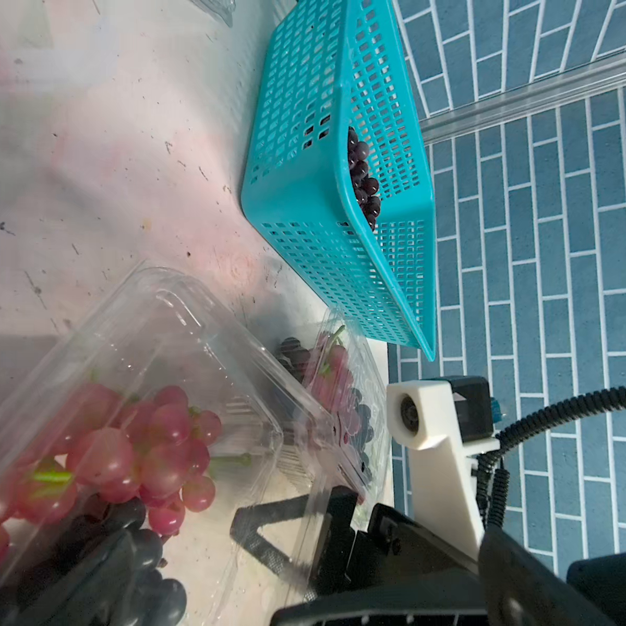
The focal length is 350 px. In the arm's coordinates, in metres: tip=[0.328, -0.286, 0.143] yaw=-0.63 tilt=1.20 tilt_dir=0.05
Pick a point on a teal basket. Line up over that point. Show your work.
Teal basket: pixel (336, 74)
Spot straight below the gripper: (42, 479)
Offset right in the picture ~ 0.085 m
Offset up in the picture ~ 0.214 m
Picture right, in the arm's axes = (cos(yaw), sin(yaw)) = (cos(-0.63), sin(-0.63)) = (0.808, -0.589)
Picture up, in the arm's axes = (-sin(yaw), cos(yaw)) = (0.589, 0.808)
Move = offset right * picture right + offset up * picture up = 0.085 * (0.808, -0.589) + 0.214 * (0.589, 0.808) = (0.195, 0.123) m
Target = tip + move = (0.328, -0.286) + (0.195, 0.123) = (0.523, -0.163) m
Length of the move = sqrt(0.195**2 + 0.123**2) = 0.231 m
Lined up before the move (within 0.02 m)? 0.231 >= 0.02, so no
